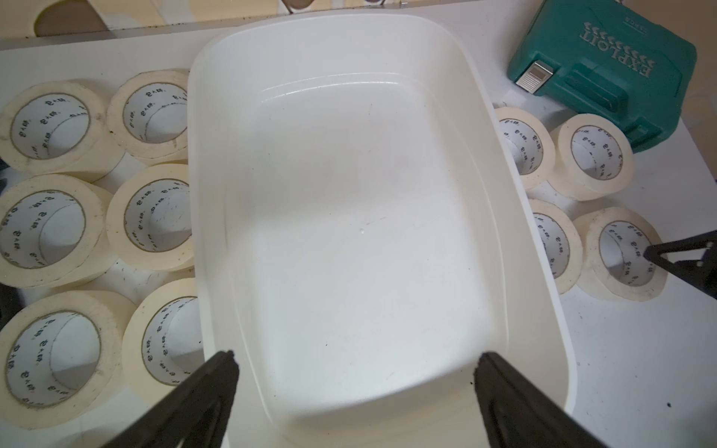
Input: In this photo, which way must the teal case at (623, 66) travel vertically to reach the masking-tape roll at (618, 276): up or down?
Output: down
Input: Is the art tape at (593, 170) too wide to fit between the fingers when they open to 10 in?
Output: no
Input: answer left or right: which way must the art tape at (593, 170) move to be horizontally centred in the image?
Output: left
